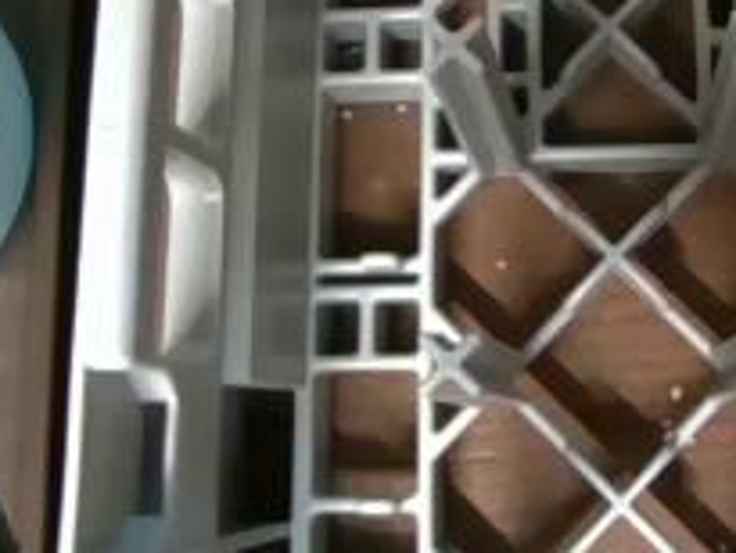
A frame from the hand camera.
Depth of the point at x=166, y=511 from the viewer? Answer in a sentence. The point at x=166, y=511 appears at a camera distance of 21.2 centimeters.
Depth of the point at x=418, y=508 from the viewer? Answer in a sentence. The point at x=418, y=508 appears at a camera distance of 27.4 centimeters.
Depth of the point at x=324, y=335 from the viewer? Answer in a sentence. The point at x=324, y=335 appears at a camera distance of 28.1 centimeters.
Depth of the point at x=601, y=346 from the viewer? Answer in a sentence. The point at x=601, y=346 appears at a camera distance of 27.3 centimeters.
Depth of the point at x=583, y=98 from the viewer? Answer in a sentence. The point at x=583, y=98 appears at a camera distance of 27.9 centimeters.
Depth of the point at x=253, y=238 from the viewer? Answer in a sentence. The point at x=253, y=238 appears at a camera distance of 24.6 centimeters.
